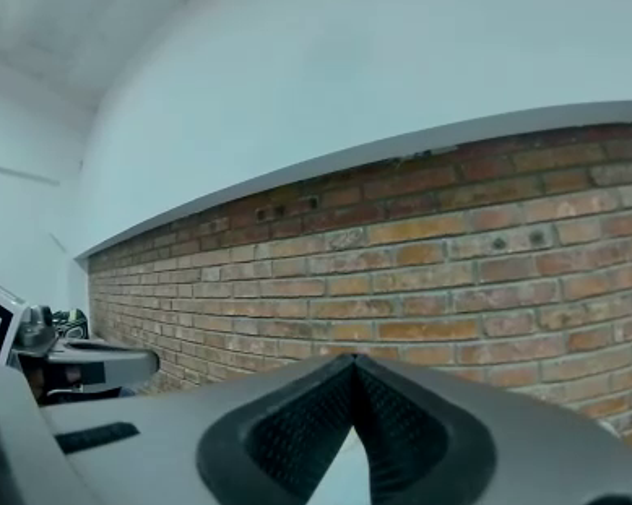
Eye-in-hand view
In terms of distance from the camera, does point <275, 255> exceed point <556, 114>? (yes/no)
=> yes
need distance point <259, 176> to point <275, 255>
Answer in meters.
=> 0.238 meters
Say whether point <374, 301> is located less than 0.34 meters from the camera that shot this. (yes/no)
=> no
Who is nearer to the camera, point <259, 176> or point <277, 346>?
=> point <259, 176>
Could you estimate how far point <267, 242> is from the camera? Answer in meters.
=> 0.743 meters
